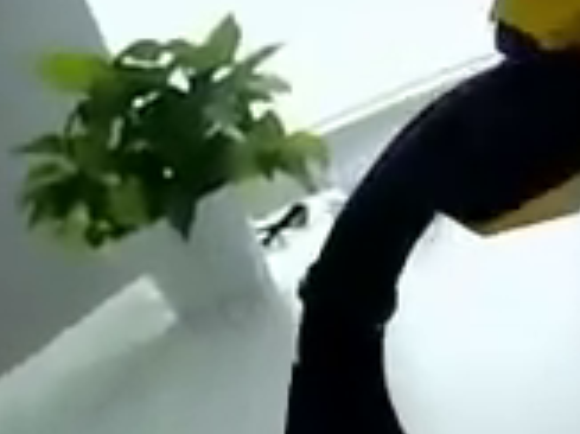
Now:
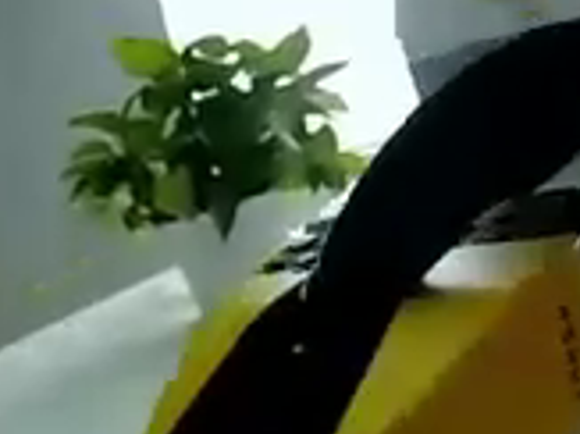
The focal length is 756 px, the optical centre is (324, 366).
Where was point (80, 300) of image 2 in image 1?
[63, 320]
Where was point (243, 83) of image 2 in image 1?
[181, 82]
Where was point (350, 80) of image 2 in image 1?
[293, 57]
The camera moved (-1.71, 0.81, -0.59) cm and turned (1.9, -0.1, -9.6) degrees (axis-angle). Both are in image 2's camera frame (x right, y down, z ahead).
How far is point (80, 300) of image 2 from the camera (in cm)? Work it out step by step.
In image 1: (63, 320)
Lens distortion: too large to triangulate
Depth by eye ≈ 255.2 cm
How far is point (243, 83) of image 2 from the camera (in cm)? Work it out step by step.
In image 1: (181, 82)
Lens distortion: too large to triangulate
Depth by eye ≈ 82.9 cm
